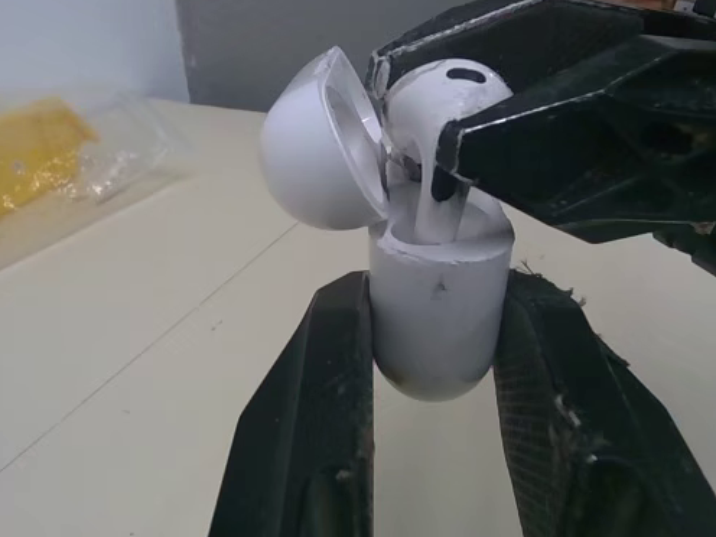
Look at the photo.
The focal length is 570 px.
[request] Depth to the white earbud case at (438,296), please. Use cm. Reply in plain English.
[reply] Around 7.6 cm.
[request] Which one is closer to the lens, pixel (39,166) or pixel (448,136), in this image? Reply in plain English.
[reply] The closer one is pixel (448,136).
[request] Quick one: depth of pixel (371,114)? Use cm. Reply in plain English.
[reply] About 8.1 cm from the camera.
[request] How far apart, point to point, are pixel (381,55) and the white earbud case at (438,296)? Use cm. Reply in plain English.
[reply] Looks like 3.9 cm.
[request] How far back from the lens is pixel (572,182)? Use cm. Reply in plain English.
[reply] I'd estimate 6.9 cm.
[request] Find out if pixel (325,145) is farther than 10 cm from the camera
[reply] No
